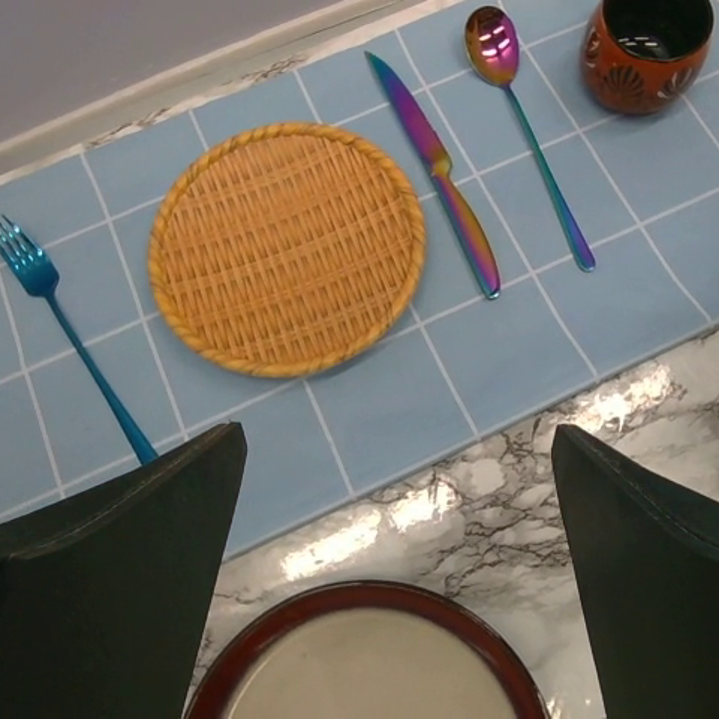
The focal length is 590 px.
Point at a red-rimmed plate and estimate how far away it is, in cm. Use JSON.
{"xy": [363, 650], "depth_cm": 32.3}
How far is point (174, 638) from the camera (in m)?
0.109
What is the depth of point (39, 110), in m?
0.431
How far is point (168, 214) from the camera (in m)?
0.383
